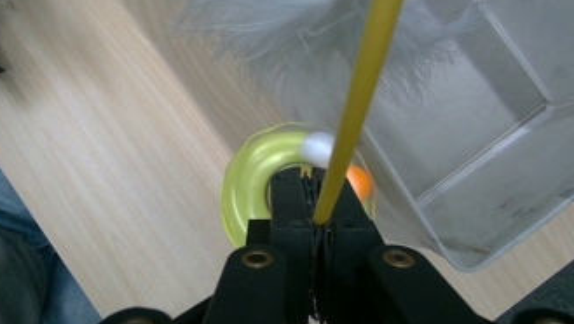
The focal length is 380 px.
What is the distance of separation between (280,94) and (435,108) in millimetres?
184

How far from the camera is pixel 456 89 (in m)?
0.460

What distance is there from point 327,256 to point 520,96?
47.4 cm

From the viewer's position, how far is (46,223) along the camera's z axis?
429 millimetres

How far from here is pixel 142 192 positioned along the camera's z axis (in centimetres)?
43.6

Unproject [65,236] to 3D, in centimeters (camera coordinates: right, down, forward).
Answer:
(-25.9, 8.7, 42.8)

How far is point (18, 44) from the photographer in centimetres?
44.9

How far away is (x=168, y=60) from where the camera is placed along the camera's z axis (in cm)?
45.3

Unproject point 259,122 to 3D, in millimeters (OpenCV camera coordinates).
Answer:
(-33, -46, 450)

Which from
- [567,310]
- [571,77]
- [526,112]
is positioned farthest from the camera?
[567,310]

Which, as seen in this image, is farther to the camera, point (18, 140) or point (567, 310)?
point (567, 310)

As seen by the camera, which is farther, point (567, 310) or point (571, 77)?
point (567, 310)

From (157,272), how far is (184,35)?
0.927 ft

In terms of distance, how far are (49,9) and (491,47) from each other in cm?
53.5

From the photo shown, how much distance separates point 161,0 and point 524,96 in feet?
1.475

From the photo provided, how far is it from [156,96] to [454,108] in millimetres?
354

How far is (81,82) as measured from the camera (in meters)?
0.446

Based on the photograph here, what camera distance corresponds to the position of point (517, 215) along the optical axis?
27.8cm

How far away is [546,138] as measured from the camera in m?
0.391

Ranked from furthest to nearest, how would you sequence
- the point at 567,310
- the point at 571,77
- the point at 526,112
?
the point at 567,310 → the point at 526,112 → the point at 571,77

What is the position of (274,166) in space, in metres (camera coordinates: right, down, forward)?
(-0.006, 0.002, 0.170)

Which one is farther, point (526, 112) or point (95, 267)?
point (526, 112)

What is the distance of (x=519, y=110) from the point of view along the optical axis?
0.460m
